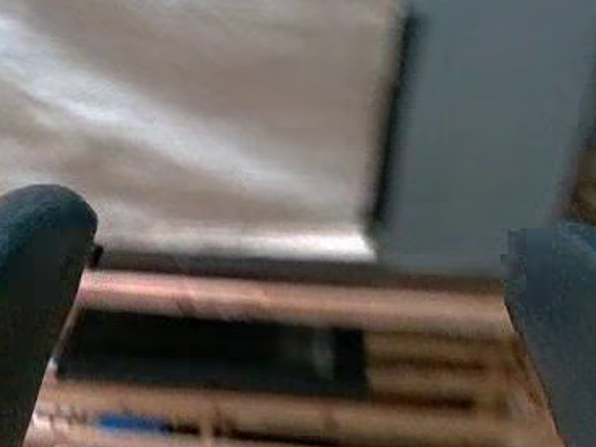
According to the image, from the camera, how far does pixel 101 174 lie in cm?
34.5

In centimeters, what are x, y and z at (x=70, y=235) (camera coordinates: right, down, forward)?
(-3.3, 0.2, 9.3)

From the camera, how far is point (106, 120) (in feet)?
1.08

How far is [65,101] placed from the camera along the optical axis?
1.062ft

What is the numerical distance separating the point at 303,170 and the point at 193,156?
58mm

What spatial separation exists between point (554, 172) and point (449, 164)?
0.06 metres

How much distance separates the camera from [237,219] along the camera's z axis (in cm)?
35.7

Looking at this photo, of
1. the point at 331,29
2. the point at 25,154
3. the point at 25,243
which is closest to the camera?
the point at 25,243

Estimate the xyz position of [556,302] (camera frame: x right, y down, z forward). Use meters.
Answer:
(0.034, 0.010, 0.091)

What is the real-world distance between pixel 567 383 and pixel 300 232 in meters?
0.27

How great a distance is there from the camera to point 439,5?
0.28 metres

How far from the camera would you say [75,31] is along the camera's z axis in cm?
30.3

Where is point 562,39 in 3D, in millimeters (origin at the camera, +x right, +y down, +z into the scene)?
(119, -83, 300)

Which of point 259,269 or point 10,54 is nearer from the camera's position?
point 10,54

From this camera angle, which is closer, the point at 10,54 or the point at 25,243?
the point at 25,243

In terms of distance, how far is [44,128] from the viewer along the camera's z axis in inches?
13.13

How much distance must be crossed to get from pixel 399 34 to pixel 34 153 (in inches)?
7.86

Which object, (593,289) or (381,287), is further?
(381,287)

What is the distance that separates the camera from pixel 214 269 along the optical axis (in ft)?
1.26

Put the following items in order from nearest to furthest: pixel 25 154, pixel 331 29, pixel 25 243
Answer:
pixel 25 243 < pixel 331 29 < pixel 25 154

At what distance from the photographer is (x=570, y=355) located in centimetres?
8.9

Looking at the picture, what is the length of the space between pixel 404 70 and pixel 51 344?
0.25 metres

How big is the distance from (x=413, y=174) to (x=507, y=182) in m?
0.05
